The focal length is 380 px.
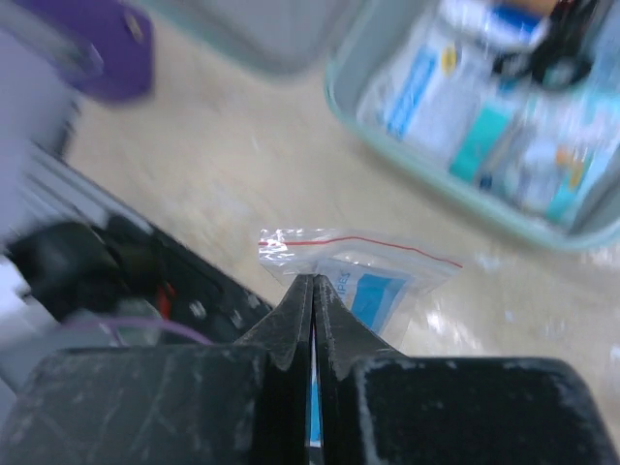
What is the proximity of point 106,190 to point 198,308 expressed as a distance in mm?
208

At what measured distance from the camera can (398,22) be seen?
301 mm

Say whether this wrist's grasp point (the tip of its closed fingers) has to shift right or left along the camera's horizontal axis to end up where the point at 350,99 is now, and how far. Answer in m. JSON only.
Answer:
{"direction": "right", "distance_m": 0.027}

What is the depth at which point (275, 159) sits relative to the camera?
1.274 ft

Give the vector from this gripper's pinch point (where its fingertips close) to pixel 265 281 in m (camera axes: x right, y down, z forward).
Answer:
(-0.052, 0.026, 0.246)

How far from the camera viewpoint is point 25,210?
55.3 centimetres

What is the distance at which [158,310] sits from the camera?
1.411 feet

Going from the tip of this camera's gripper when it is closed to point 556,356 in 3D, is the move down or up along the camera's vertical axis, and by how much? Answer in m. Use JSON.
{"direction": "down", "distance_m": 0.074}

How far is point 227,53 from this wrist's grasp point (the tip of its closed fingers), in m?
0.165

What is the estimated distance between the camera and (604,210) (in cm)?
23.9

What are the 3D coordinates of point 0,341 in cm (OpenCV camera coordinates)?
(-25.7, 8.3, 30.4)

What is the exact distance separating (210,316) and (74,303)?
13.1 cm

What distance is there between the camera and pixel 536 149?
0.248m

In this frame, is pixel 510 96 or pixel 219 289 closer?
pixel 510 96

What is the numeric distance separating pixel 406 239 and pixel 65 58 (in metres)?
0.402

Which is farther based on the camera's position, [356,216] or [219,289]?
[219,289]

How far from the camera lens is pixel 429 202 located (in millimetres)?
329

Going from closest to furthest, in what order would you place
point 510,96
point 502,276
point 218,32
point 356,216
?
point 218,32 < point 510,96 < point 502,276 < point 356,216

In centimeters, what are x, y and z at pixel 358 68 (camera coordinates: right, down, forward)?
(3.1, -12.8, 28.4)

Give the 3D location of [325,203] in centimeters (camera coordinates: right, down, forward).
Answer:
(0.7, -3.3, 36.8)

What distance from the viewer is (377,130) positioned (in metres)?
0.317

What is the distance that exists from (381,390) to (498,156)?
0.279 m

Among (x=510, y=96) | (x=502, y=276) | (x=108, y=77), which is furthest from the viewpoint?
(x=108, y=77)

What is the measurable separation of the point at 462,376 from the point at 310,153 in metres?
0.354

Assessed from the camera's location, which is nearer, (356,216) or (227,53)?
(227,53)

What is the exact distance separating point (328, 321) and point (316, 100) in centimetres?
31.5

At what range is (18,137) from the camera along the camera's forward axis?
1.747 feet
